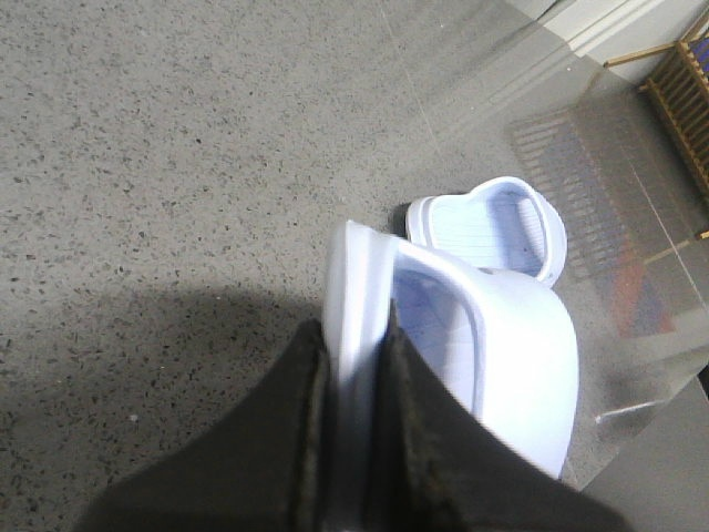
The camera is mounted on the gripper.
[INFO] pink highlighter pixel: No pink highlighter visible.
[INFO] depth separation the spot at x=293, y=27 to the spot at x=422, y=143: 6.5 centimeters.
[INFO] wooden rack pixel: x=681, y=93
